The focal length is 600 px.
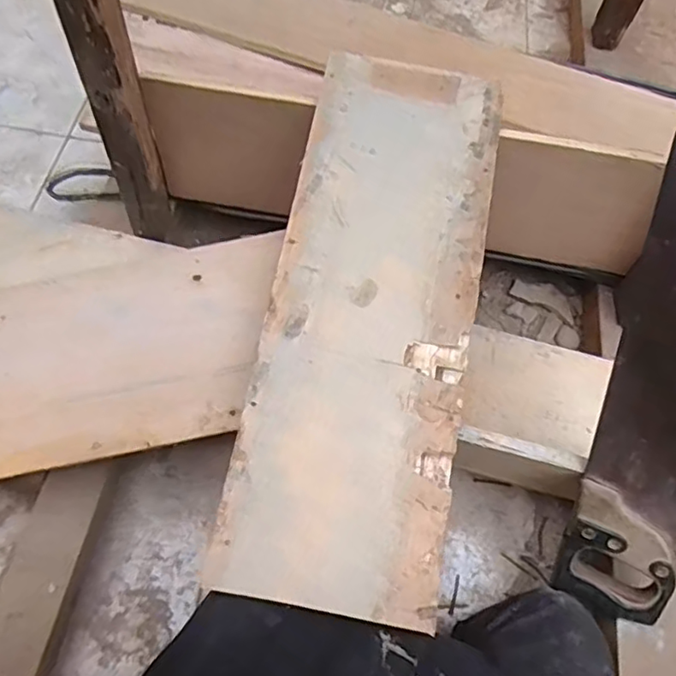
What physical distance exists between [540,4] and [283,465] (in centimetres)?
120.8

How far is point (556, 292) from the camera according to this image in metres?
0.930

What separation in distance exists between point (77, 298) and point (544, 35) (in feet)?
3.573

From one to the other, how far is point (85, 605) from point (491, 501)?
1.647 feet

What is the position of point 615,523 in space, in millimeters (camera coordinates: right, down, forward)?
(286, 191, 618)

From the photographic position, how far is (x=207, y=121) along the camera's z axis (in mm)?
775

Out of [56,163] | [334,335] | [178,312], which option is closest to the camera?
[334,335]

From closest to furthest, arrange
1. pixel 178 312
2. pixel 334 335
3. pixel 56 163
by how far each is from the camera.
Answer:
pixel 334 335
pixel 178 312
pixel 56 163

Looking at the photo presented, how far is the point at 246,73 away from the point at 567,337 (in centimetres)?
59.9

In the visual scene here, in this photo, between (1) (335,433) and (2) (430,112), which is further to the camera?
(2) (430,112)

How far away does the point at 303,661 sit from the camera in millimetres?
490

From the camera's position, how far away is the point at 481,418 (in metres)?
0.756

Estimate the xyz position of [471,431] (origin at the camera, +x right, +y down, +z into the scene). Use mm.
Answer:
(139, 98, 629)

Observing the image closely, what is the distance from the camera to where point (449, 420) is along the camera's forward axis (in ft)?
1.834

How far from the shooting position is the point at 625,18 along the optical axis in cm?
108.8

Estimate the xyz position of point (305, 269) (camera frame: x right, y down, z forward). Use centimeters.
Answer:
(-3.2, -6.8, 59.6)

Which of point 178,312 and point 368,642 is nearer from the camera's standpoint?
point 368,642

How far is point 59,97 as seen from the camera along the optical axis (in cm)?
107.1

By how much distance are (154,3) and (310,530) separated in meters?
0.834

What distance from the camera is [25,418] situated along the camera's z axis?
62.6 cm

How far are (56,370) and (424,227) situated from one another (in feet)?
1.370

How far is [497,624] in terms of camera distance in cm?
61.4

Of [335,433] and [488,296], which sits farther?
[488,296]
